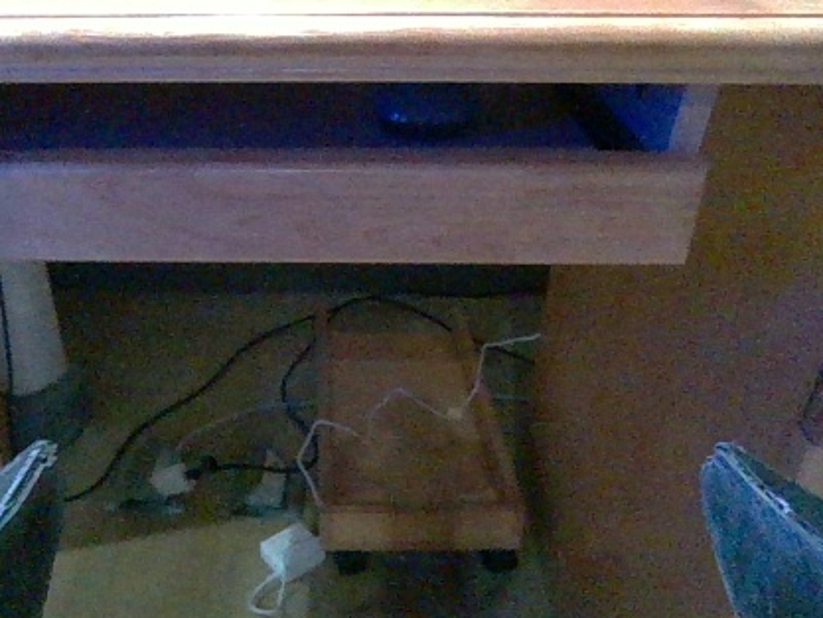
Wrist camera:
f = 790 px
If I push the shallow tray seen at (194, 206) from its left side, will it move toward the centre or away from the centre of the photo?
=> toward the centre
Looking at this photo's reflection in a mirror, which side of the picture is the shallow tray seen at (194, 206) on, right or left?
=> right
